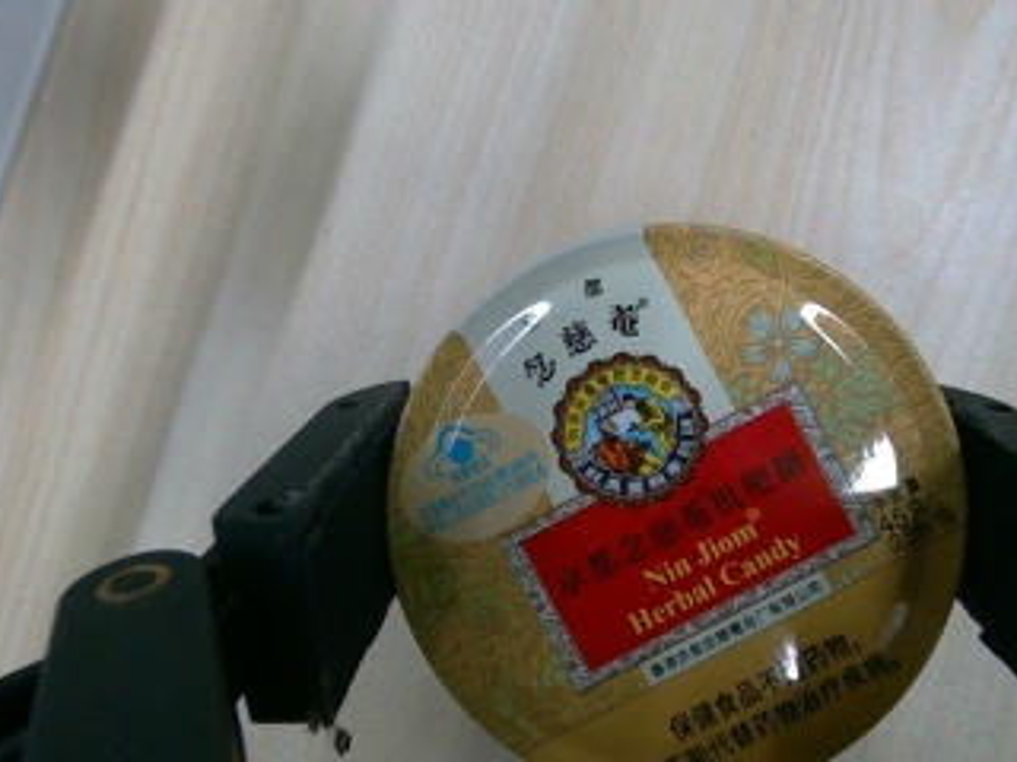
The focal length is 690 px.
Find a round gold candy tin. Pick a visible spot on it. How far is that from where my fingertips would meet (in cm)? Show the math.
Where the fingertips would meet: pixel (659, 427), depth: about 11.4 cm
Round gold candy tin: pixel (678, 490), depth: about 7.8 cm
Forward = object depth - fingertip depth = 7.8 - 11.4 = -3.6 cm
Right of the fingertips: about -0.1 cm
Down from the fingertips: about 0.5 cm
Distance = sqrt(forward^2 + right^2 + down^2) = sqrt((-3.6)^2 + (-0.1)^2 + 0.5^2) = 3.6 cm
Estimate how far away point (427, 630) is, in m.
0.081
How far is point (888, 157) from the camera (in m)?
0.126
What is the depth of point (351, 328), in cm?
12.8
